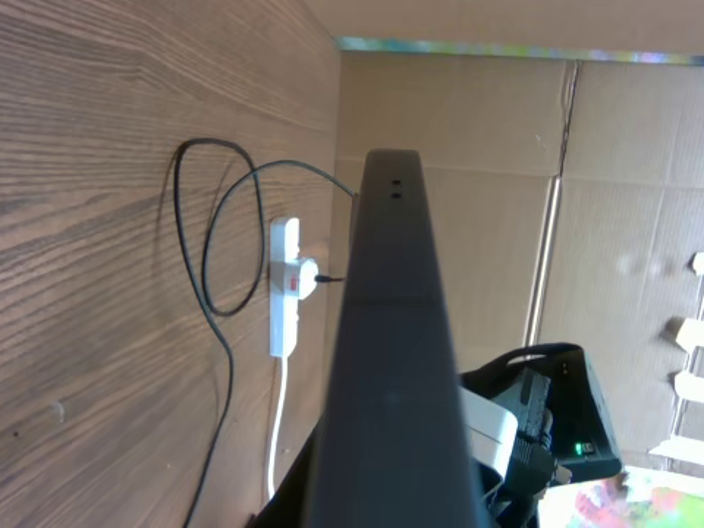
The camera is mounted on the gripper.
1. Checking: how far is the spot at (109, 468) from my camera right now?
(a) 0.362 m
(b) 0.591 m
a
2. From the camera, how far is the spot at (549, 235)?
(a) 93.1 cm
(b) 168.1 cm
a
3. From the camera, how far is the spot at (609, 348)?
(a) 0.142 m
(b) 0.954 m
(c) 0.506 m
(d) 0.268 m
b
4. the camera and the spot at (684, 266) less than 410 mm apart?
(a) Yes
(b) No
b
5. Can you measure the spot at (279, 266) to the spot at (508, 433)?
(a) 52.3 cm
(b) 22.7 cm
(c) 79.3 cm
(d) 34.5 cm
a
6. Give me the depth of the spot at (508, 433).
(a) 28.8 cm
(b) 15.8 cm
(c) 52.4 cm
b
